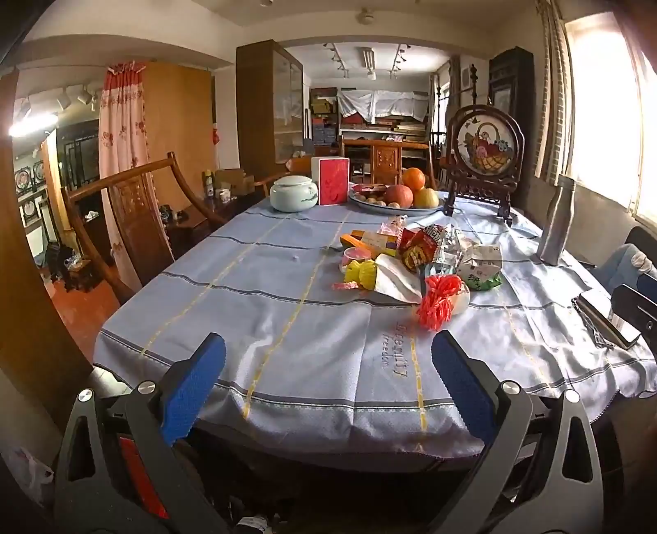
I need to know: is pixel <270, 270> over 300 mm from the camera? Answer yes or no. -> Yes
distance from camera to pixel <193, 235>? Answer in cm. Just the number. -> 176.3
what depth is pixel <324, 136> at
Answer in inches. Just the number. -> 189.9
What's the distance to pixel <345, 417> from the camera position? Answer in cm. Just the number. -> 19.0
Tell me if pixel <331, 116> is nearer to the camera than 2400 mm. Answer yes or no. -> No
